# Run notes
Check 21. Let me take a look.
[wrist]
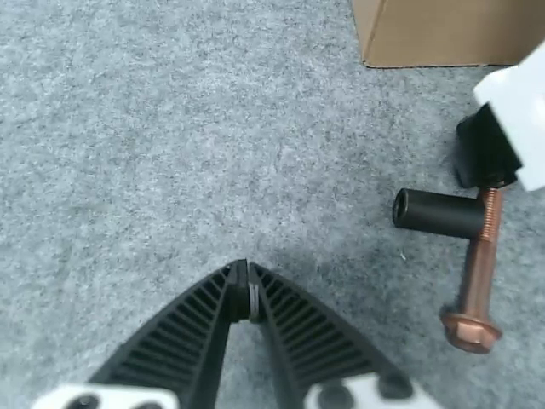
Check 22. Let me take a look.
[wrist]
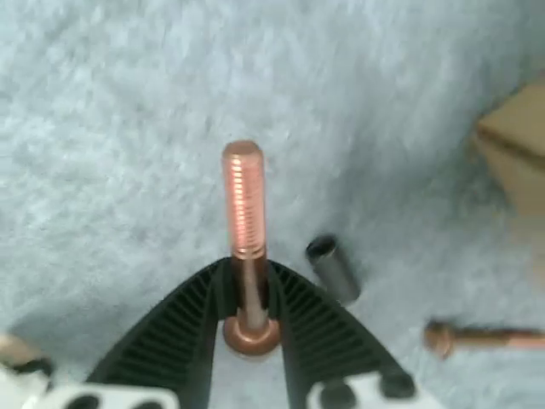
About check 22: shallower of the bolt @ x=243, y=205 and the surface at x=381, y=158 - The bolt @ x=243, y=205
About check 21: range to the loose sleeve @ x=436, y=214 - 16.4 centimeters
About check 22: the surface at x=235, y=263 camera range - 11.4 centimeters
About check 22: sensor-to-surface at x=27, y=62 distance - 16.2 centimeters
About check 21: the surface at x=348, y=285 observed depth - 16.6 centimeters
